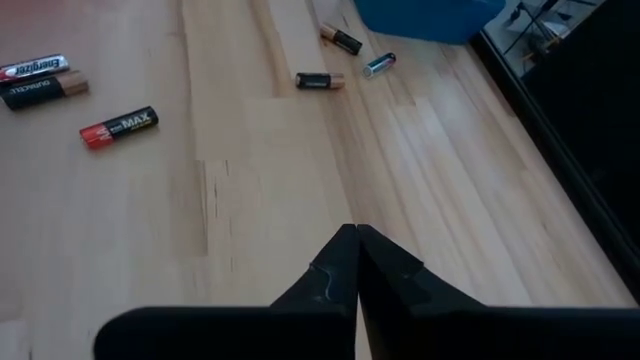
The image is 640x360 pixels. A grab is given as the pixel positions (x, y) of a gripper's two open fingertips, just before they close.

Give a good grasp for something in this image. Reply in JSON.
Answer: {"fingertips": [[368, 57], [388, 77]]}

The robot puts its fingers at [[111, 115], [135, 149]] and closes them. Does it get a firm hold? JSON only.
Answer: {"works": true}

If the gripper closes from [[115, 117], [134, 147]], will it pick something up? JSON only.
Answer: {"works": true}

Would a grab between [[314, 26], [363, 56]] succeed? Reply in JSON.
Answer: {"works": true}

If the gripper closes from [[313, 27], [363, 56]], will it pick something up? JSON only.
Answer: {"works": true}

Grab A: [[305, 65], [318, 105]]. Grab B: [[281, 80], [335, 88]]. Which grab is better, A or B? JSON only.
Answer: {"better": "A", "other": "finger_hits_object"}

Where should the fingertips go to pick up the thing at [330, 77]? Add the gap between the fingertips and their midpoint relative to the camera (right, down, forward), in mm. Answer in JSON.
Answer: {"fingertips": [[316, 70], [323, 99]], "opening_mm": 40, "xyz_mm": [-3, -97, 321]}

